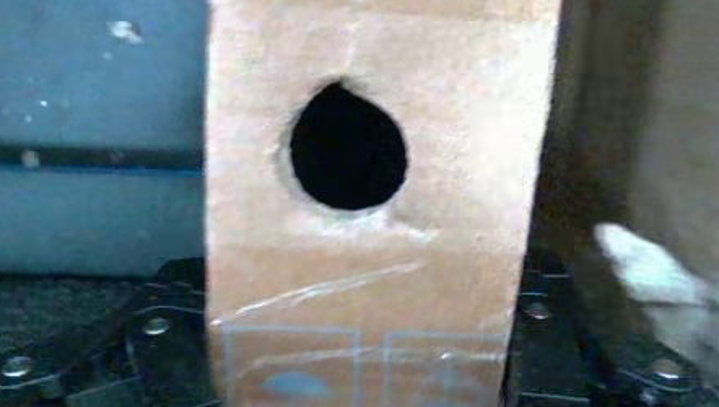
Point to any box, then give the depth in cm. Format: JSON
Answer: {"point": [376, 26], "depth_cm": 9.6}
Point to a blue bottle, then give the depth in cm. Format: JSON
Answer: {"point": null, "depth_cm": null}
